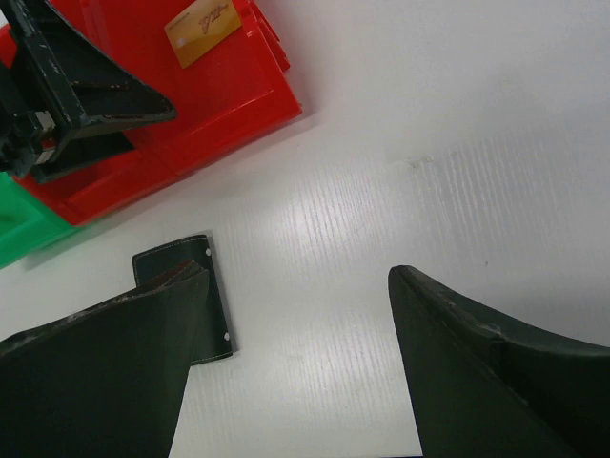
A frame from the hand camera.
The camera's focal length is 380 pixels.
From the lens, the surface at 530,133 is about 0.255 m away.
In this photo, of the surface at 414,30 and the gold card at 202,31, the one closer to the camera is the surface at 414,30.
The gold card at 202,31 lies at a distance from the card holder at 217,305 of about 0.248 m.
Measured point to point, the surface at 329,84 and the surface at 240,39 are 0.098 m apart.
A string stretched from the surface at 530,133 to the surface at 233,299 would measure 0.259 m.
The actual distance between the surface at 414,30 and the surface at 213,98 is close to 0.178 m.
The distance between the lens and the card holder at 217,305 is 0.309 m.
